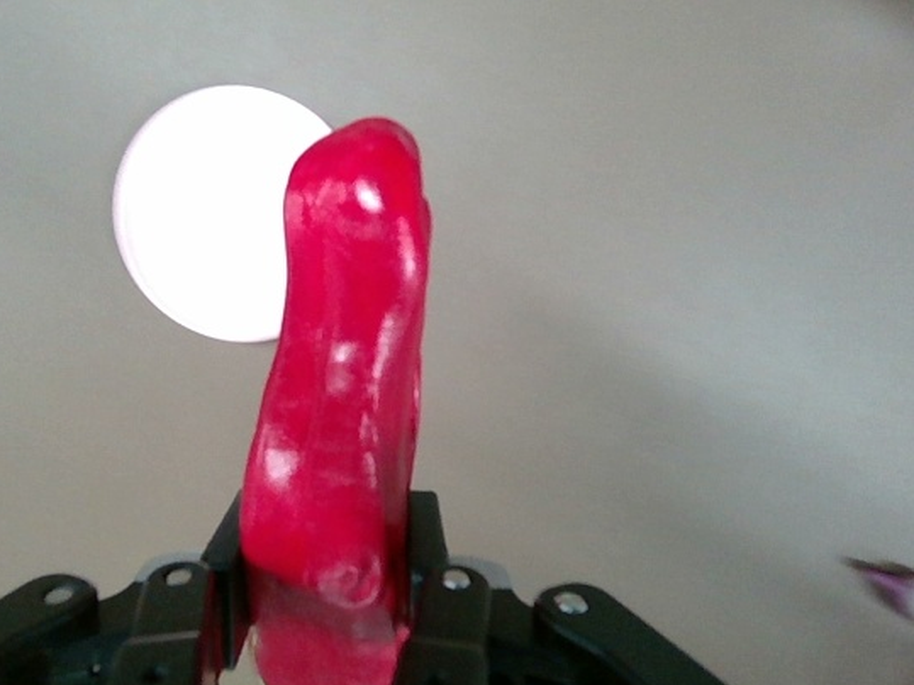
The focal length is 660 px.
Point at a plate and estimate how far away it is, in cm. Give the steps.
Pixel: (202, 214)
Edges: (180, 323), (240, 85)
Size in pixels = √((240 − 180)² + (323 − 85)²) = 245 px
True size ≈ 19.5 cm
Distance from the camera = focal length × true size / size in pixels = 660 × 19.5 / 245 = 52.5 cm
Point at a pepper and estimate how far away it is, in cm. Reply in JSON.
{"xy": [346, 397], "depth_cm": 11.4}
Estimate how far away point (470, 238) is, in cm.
52.3
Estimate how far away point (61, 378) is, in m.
0.573
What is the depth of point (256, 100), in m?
0.506
